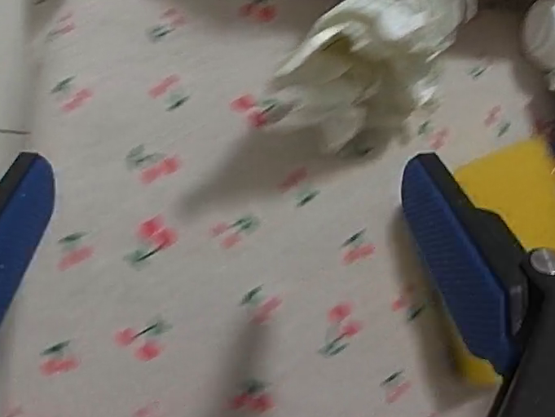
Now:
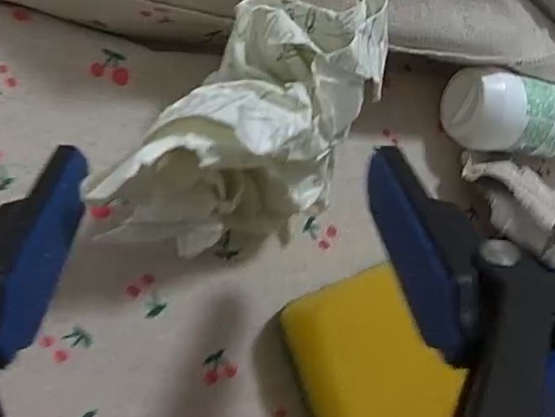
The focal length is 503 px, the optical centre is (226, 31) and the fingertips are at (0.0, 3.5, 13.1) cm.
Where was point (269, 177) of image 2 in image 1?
[396, 71]
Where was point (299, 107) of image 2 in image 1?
[416, 11]
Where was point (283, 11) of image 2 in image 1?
out of view
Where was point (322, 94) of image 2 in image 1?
[431, 4]
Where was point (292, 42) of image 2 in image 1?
out of view
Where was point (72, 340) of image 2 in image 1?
[238, 228]
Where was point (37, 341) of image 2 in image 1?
[206, 233]
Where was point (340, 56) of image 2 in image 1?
out of view
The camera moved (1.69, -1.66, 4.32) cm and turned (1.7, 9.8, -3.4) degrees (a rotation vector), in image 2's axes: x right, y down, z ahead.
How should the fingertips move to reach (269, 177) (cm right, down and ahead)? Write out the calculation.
In image 1: (396, 71)
Lens distortion: small
Without the rotation = (396, 71) rotated by (-1.7, -9.8, 3.4) degrees = (302, 91)
Disparity in y = 91 - 177 = -86 px
Pixels from centre = 91 - 31 = 60 px
Depth = (focal length · move down - pixels from centre · move ahead) / disparity = (503 · (-1.66) - 60 · 4.32) / (-86) = (-834.98 - 259.2) / (-86) = -1094.18 / (-86) = 12.7 cm
Right of the camera = (x - centre x) · depth / focal length = (269 - 226) · 12.7 / 503 = 1.1 cm
Down from the camera = (y - centre y) · depth / focal length = (177 - 31) · 12.7 / 503 = 3.7 cm
Offset = (right, down, depth) - fingertips = (1.1, 3.7, 12.7) - (0.0, 3.5, 13.1) = (1.1, 0.2, -0.4) cm
Between the fingers? yes
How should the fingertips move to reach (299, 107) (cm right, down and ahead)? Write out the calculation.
In image 1: (416, 11)
Lens distortion: small
Without the rotation = (416, 11) rotated by (-1.7, -9.8, 3.4) degrees = (323, 35)
Disparity in y = 35 - 107 = -72 px
Pixels from centre = 35 - 31 = 4 px
Depth = (focal length · move down - pixels from centre · move ahead) / disparity = (503 · (-1.66) - 4 · 4.32) / (-72) = (-834.98 - 17.28) / (-72) = -852.26 / (-72) = 11.8 cm
Right of the camera = (x - centre x) · depth / focal length = (299 - 226) · 11.8 / 503 = 1.7 cm
Down from the camera = (y - centre y) · depth / focal length = (107 - 31) · 11.8 / 503 = 1.8 cm
Offset = (right, down, depth) - fingertips = (1.7, 1.8, 11.8) - (0.0, 3.5, 13.1) = (1.7, -1.7, -1.3) cm
Between the fingers? no
